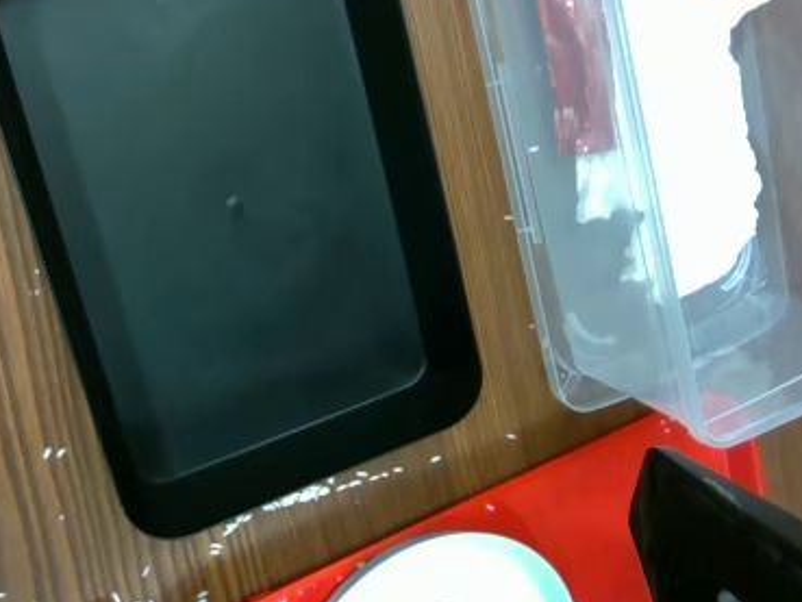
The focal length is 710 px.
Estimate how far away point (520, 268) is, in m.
0.411
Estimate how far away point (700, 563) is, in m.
0.080
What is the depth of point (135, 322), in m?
0.345
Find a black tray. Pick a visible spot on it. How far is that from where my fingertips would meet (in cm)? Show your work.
Where the fingertips would meet: pixel (289, 486), depth ≈ 9.5 cm
Black tray: pixel (188, 27), depth ≈ 34.2 cm
Forward = object depth - fingertip depth = 34.2 - 9.5 = 24.7 cm
Right of the fingertips ≈ -5.2 cm
Down from the fingertips ≈ -13.5 cm
Total distance = √(forward² + right² + down²) = √(24.7² + (-5.2)² + (-13.5)²) = 28.6 cm
